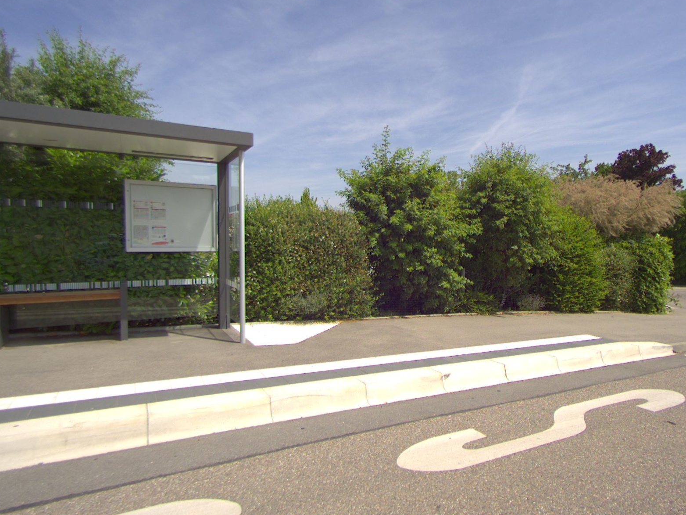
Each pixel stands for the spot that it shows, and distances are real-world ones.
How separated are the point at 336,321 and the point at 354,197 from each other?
2.42 meters

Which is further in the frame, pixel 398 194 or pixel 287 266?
pixel 398 194

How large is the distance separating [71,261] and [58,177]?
1195 mm

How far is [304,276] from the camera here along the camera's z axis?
7830mm

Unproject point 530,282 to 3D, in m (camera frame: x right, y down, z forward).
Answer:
(5.03, 0.65, 11.20)

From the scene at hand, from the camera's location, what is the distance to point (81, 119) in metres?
4.71

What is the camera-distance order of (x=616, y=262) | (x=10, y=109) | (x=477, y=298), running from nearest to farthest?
(x=10, y=109), (x=477, y=298), (x=616, y=262)

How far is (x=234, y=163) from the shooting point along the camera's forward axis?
571cm

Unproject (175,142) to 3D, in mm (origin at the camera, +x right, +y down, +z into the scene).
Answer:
(-2374, -1579, 6364)

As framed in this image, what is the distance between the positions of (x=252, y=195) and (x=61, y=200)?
119 inches

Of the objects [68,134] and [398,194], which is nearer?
[68,134]

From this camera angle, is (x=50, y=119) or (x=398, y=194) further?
(x=398, y=194)

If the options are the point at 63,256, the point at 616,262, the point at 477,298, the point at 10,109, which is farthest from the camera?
the point at 616,262

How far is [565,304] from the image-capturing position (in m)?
10.9

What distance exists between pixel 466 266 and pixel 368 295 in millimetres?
2788

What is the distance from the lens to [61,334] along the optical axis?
240 inches

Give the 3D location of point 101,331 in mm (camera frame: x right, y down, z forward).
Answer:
(-3312, 978, 6225)

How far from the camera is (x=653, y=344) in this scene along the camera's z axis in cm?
682

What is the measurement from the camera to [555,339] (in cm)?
664

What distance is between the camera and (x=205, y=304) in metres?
7.83

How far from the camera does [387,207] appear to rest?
867 cm

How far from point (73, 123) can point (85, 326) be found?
9.06 ft

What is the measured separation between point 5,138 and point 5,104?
68.1 inches
